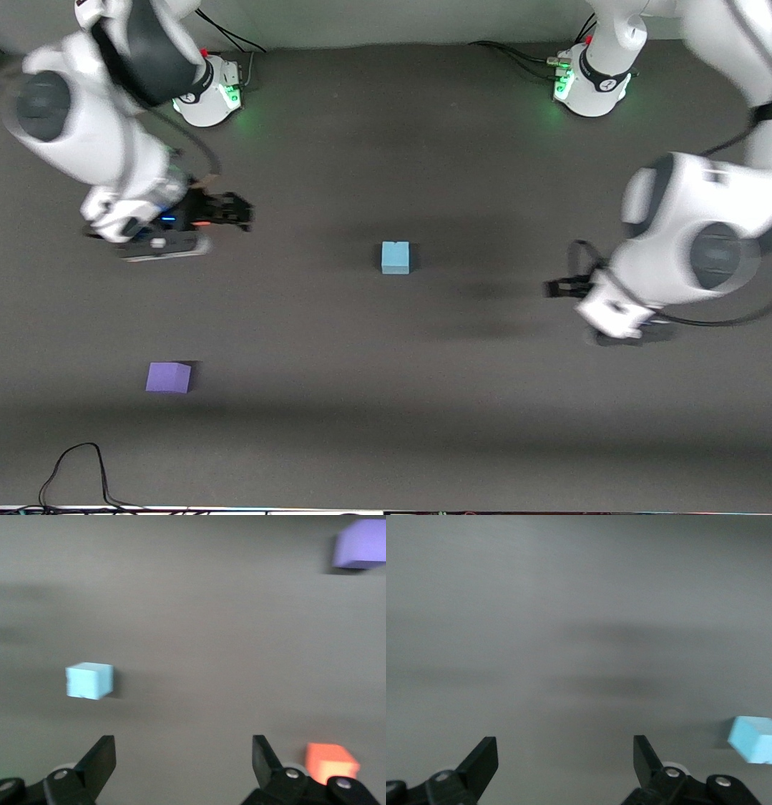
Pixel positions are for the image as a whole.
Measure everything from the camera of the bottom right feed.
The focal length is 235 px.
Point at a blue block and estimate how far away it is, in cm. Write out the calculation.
Pixel: (751, 739)
Opposite edges: (749, 717), (749, 762)
Size in pixels = 762 - 717 = 45 px
Physical size ≈ 7.9 cm
Depth = focal length * physical size / size in pixels = 235 * 7.9 / 45 = 41.3 cm
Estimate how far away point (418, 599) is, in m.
0.357
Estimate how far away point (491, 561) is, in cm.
34.4
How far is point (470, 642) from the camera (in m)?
0.380
